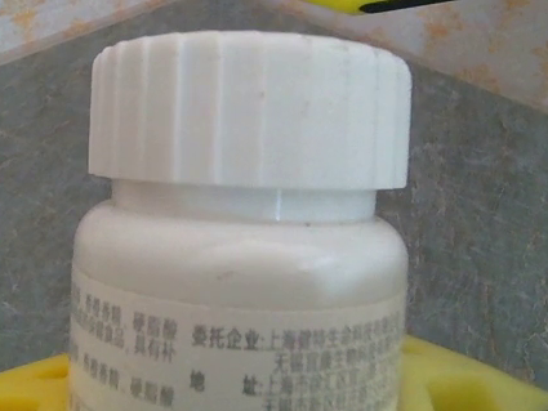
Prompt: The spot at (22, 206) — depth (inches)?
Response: 14.3 in

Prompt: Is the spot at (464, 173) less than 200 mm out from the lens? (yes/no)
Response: no

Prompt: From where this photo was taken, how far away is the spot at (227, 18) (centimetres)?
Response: 66.3 cm

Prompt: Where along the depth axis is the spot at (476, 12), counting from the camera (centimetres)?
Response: 62.4 cm

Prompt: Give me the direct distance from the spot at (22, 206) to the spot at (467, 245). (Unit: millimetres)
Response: 338 mm

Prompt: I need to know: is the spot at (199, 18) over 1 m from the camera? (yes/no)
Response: no

